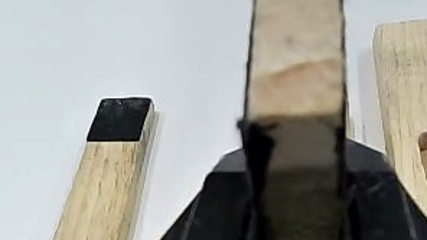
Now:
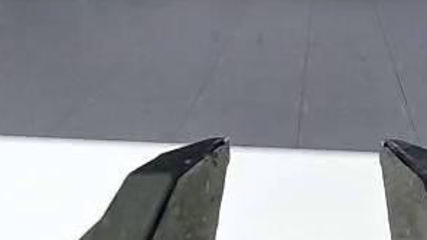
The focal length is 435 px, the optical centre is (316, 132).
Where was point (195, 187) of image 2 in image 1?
on the gripper
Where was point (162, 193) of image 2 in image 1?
on the gripper
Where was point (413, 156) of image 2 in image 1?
on the gripper
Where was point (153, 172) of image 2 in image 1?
on the gripper
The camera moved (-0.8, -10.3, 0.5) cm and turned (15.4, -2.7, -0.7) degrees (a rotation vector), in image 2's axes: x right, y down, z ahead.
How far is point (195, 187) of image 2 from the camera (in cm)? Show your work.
Same point in image 1: it moves with the camera, so can't triangulate
Depth ≈ 7.6 cm
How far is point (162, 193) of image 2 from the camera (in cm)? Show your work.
Same point in image 1: it moves with the camera, so can't triangulate
Depth ≈ 6.8 cm
